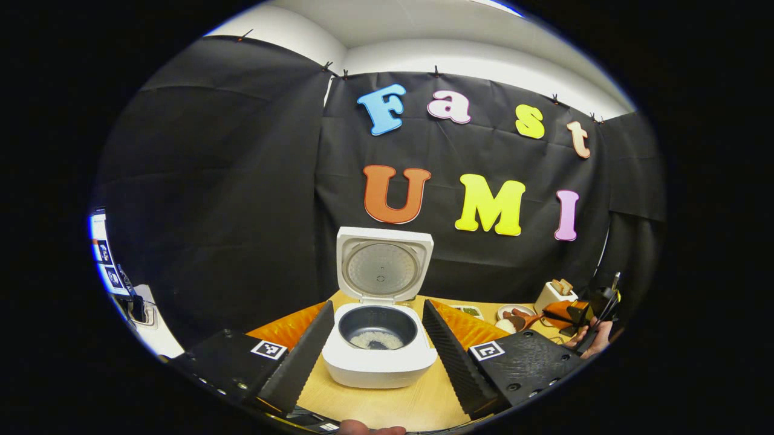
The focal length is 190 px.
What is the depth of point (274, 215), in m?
0.692
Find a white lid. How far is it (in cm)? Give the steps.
Location: (383, 255)
Edges: (337, 263), (426, 269)
Size in the image = sqrt((426 - 337)^2 + (269 - 263)^2) = 89 px
Physical size ≈ 21.9 cm
Distance from the camera = focal length * physical size / size in the image = 190 * 21.9 / 89 = 46.8 cm
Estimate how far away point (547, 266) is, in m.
0.667
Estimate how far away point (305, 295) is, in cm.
85.6
